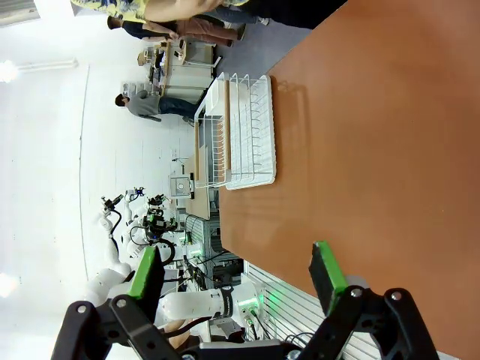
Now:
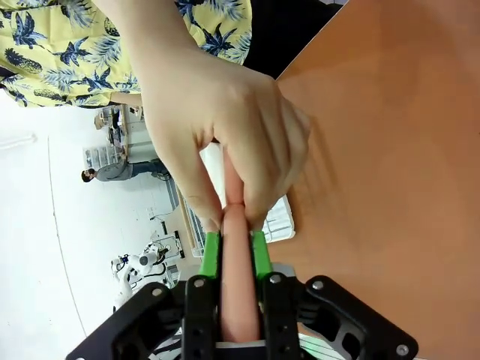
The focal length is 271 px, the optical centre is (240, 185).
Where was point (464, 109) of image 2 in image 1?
[405, 100]
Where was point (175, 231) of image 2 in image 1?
[191, 173]
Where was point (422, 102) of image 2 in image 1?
[377, 89]
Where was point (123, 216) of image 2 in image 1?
[146, 152]
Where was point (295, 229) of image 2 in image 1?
[276, 176]
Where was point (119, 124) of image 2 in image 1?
[161, 64]
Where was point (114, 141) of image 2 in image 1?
[153, 79]
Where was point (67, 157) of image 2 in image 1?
[105, 86]
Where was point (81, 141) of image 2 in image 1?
[121, 74]
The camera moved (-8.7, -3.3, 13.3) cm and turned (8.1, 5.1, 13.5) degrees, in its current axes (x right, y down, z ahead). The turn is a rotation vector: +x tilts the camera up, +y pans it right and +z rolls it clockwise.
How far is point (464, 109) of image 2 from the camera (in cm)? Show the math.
Same point in image 1: (405, 100)
Lens distortion: too large to triangulate
Depth by eye ≈ 23.2 cm
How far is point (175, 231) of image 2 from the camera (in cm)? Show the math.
Same point in image 1: (191, 173)
Lens distortion: small
Corrected for the turn = (191, 173) rotated by (-8.1, -5.1, -13.5) degrees = (168, 226)
Shift in x = 168 − 175 = -7 px, too small to triangulate
Depth by eye ≈ 234.3 cm
